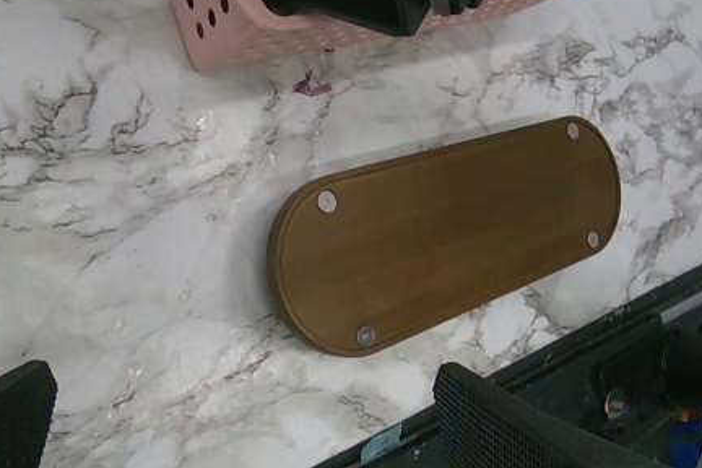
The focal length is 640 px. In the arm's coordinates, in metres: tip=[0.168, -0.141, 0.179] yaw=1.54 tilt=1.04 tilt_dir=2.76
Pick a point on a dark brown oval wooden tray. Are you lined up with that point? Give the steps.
Dark brown oval wooden tray: pixel (446, 231)
Spot straight below the gripper: (73, 357)
Gap right in the picture ≈ 0.212 m
Gap up in the picture ≈ 0.072 m
Picture right, in the arm's axes = (cos(yaw), sin(yaw)) = (cos(1.54), sin(1.54)) = (0.031, 1.000)
Picture up, in the arm's axes = (-sin(yaw), cos(yaw)) = (-1.000, 0.031)
Move = gap right · picture right + gap up · picture up = 0.212 · (0.031, 1.000) + 0.072 · (-1.000, 0.031) = (-0.065, 0.214) m
New position = tip + move = (0.168, -0.141) + (-0.065, 0.214) = (0.103, 0.073) m
Length of the move = √((-0.065)² + 0.214²) = 0.224 m
Lined up (within 0.02 m)? 0.224 ≥ 0.02, so no
